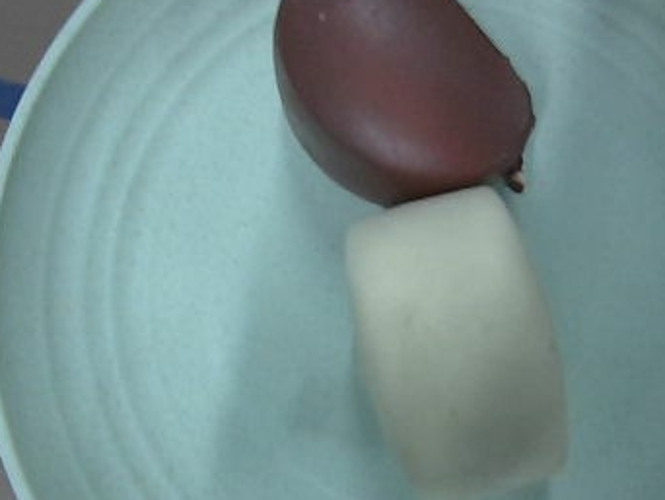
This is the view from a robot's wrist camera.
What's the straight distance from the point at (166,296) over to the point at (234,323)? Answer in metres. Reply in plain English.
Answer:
The distance of the point at (166,296) from the point at (234,323) is about 0.017 m.
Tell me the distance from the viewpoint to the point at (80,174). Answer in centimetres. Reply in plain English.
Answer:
The point at (80,174) sits 21.1 cm from the camera.
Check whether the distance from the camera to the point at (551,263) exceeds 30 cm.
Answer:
no
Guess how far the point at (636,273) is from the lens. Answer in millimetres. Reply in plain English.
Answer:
The camera sees the point at (636,273) at a depth of 209 mm.
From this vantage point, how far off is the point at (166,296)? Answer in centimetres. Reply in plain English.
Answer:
Looking through the camera, the point at (166,296) is about 21.6 cm away.
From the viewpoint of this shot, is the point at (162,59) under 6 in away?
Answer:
no
